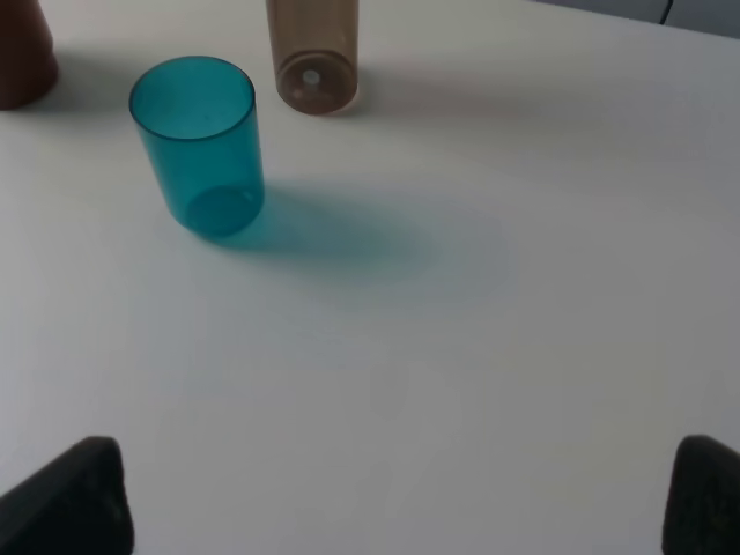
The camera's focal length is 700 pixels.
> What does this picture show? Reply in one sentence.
A white tabletop is seen from a gripper's camera, with a see-through teal cup, a clear brownish container and part of a dark reddish-brown object near the top left, and black gripper fingers at the bottom corners.
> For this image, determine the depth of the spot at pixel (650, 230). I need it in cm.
Approximately 48 centimetres.
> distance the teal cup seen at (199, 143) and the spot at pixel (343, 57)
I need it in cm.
Approximately 16 centimetres.
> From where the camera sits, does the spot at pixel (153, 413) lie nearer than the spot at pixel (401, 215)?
Yes.
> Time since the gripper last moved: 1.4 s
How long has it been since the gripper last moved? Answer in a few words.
1.4 seconds
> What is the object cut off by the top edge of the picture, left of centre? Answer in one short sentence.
It is a see-through brownish container, like a bottle or cup.
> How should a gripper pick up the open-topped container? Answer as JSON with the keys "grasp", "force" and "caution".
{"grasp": "close the fingers on opposite sides of the outer wall", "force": "gentle", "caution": "keep it upright and avoid knocking the nearby objects"}
